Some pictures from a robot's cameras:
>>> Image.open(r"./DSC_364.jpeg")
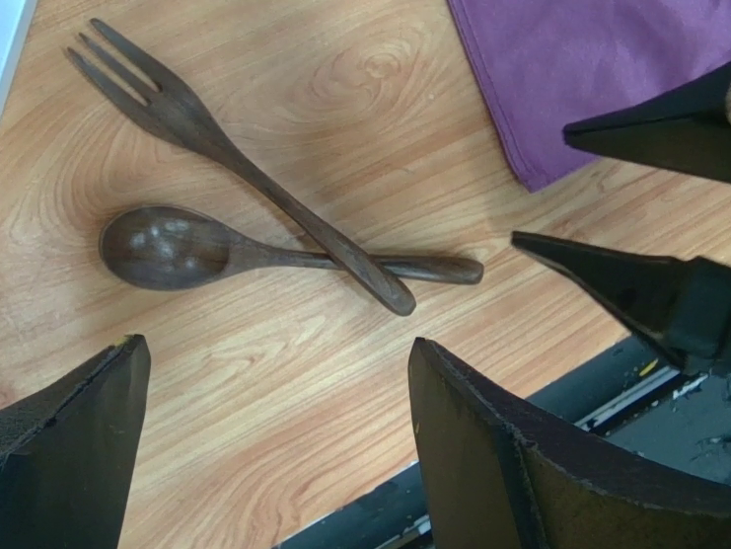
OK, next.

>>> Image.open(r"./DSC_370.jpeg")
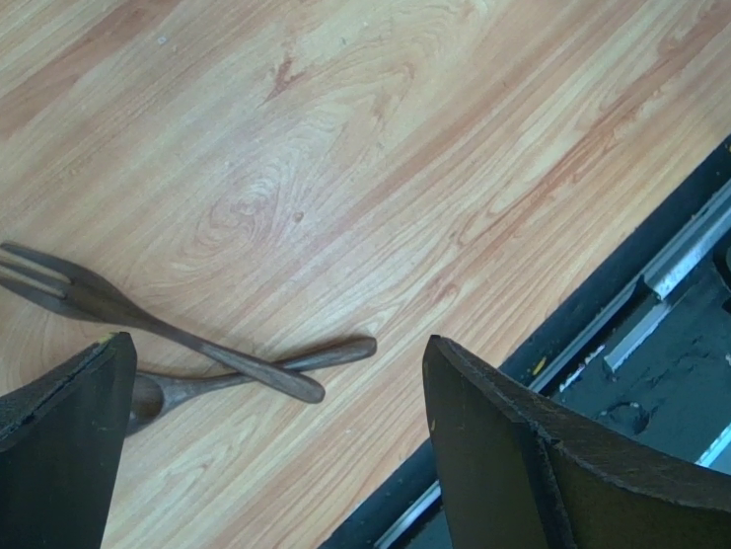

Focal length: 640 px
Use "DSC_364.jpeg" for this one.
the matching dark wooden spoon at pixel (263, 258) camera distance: 0.255 m
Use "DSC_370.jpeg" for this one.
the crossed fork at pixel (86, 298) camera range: 0.275 m
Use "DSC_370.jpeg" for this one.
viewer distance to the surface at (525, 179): 0.377 m
